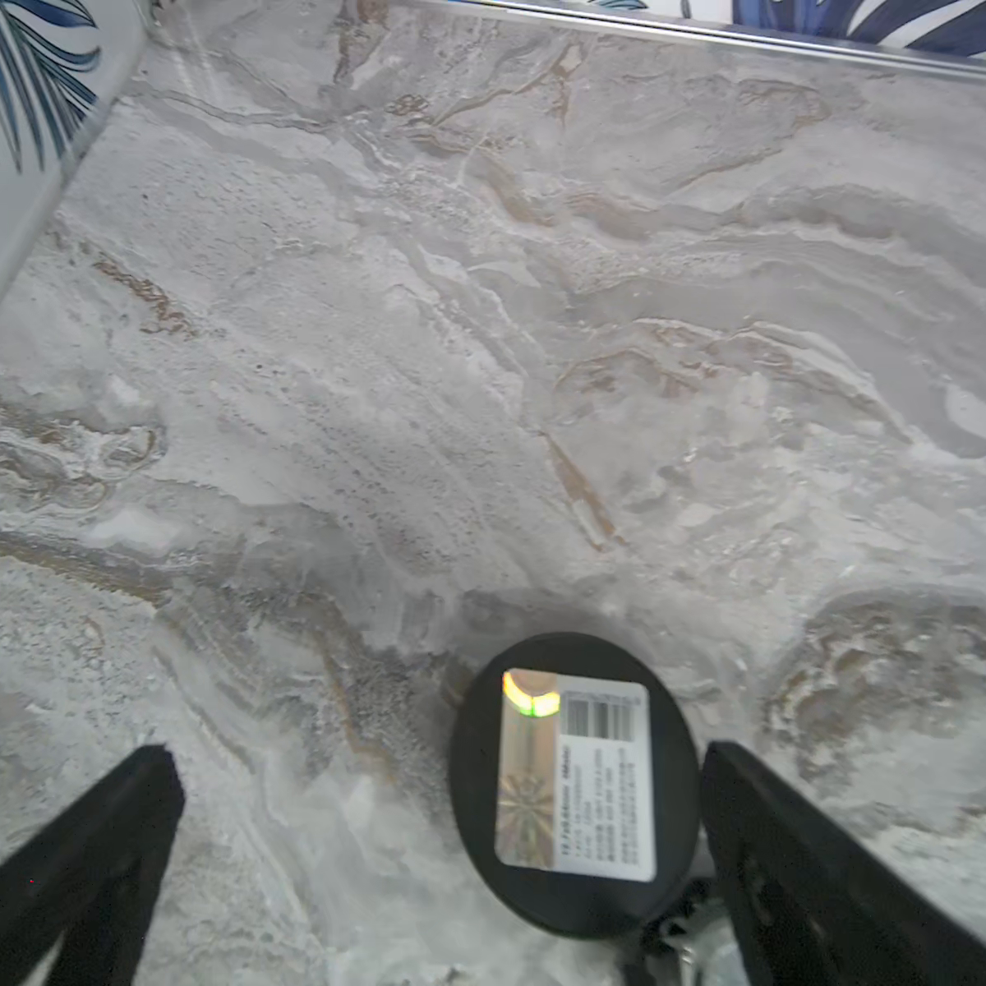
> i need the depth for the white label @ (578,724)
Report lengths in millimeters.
186
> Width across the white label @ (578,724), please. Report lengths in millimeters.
50
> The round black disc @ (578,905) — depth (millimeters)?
167
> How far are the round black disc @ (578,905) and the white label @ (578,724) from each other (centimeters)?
4.8
